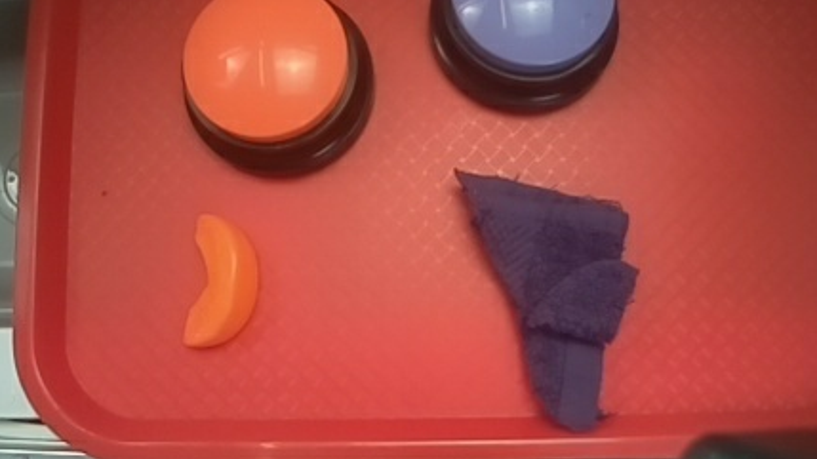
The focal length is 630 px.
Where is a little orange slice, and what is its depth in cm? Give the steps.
Pixel: (218, 280)
Endpoints: (217, 345), (231, 224)
Span in pixels = √((231 - 217)² + (345 - 224)²) = 122 px
Real span ≈ 5.4 cm
Distance = focal length · real span / span in pixels = 630 · 5.4 / 122 = 27.9 cm
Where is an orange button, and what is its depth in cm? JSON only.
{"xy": [269, 59], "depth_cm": 25.7}
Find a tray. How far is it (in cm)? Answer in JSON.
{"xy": [755, 132], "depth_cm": 29.4}
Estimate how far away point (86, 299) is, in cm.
28.6
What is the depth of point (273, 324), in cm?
28.6
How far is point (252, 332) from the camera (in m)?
0.285
